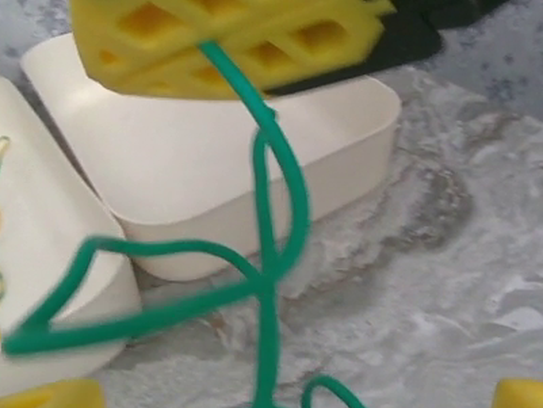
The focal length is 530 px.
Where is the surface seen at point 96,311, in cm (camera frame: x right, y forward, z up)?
(-10.5, 32.1, -6.4)

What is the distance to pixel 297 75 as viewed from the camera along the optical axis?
0.336 ft

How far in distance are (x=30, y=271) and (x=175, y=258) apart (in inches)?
5.28

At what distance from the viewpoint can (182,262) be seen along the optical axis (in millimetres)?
386

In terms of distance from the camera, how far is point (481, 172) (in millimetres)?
481

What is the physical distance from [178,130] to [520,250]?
35.4cm

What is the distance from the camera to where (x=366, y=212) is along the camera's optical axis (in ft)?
1.494

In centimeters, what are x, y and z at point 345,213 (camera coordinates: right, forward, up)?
(6.4, 45.6, -0.8)

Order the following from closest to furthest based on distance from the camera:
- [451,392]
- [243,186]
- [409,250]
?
1. [451,392]
2. [409,250]
3. [243,186]

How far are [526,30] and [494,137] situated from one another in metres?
0.151

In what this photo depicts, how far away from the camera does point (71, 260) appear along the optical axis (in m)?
0.427

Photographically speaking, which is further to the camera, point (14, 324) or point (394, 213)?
point (394, 213)

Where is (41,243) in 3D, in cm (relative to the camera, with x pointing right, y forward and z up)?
(-19.4, 45.3, -3.3)

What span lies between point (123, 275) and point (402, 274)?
203 mm

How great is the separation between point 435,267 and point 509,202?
10.4cm

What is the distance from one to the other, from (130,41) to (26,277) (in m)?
0.384

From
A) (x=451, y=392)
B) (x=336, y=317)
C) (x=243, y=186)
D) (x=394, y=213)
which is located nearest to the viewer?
(x=451, y=392)

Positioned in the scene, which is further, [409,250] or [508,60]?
[508,60]

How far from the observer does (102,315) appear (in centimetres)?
32.5

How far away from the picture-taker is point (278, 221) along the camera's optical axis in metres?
0.411

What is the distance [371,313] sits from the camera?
14.81 inches

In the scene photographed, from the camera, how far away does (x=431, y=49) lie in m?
0.092
